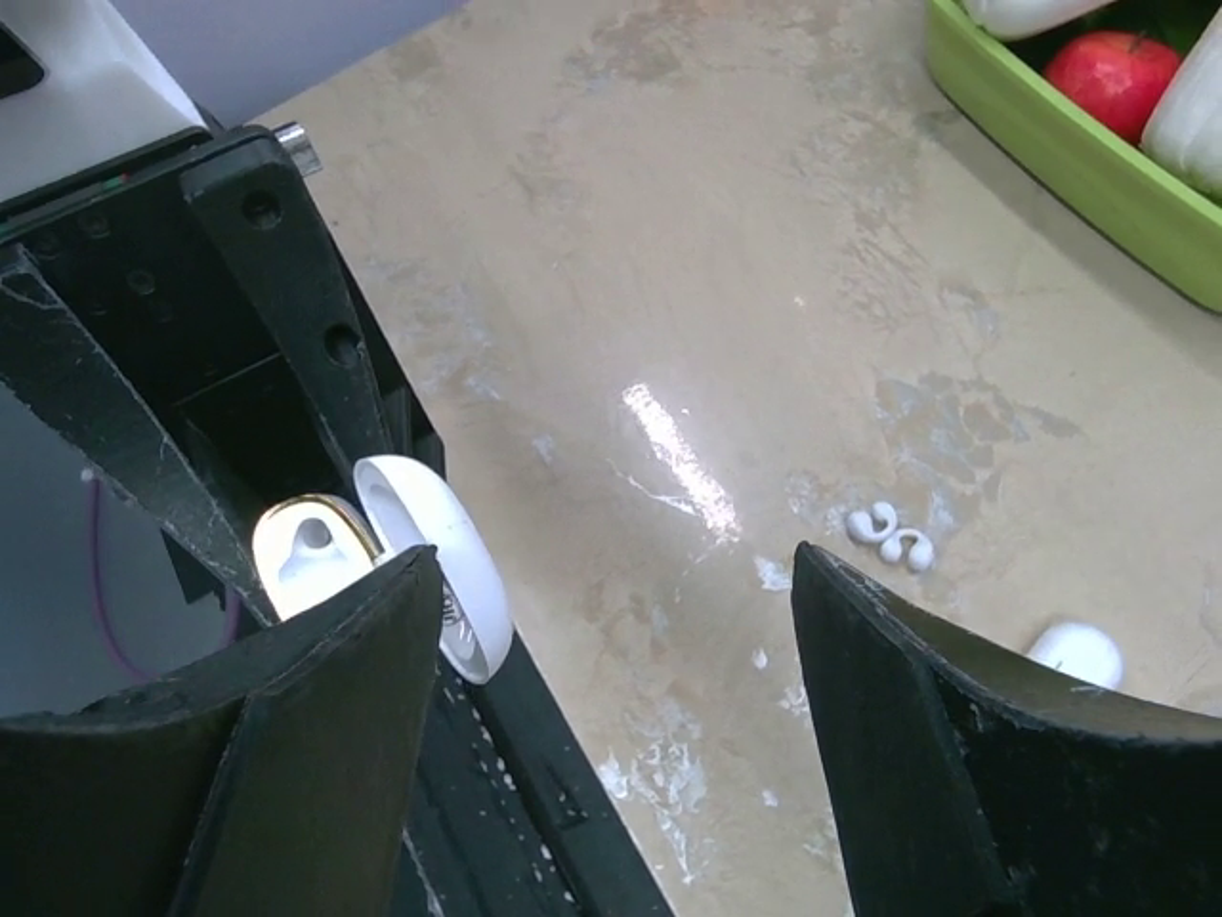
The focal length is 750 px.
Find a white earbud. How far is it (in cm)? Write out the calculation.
Pixel: (863, 524)
Edge pixels: (850, 534), (896, 515)
Span in the image = √((896 - 850)² + (534 - 515)²) = 50 px
Physical span ≈ 2.8 cm
Distance from the camera = focal length · physical span / span in the image = 750 · 2.8 / 50 = 42.0 cm
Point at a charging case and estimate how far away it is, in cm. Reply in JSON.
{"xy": [312, 545], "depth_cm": 15.6}
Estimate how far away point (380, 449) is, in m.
0.175
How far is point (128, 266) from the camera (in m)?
0.161
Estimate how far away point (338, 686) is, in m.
0.092
